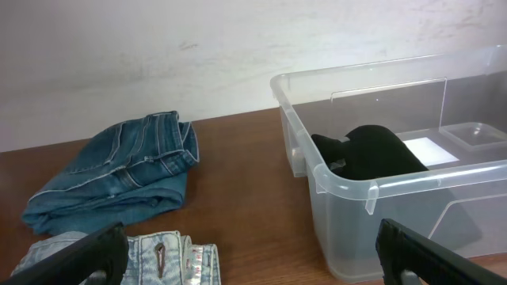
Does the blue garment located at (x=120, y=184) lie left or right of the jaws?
left
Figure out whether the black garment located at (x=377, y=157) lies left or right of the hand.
right
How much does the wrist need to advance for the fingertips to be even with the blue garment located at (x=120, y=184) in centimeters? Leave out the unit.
21
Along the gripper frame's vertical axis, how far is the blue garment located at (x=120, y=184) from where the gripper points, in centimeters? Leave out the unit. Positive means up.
-13
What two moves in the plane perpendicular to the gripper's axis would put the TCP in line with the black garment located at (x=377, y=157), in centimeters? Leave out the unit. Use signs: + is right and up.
[15, -8]
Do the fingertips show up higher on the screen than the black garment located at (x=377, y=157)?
no
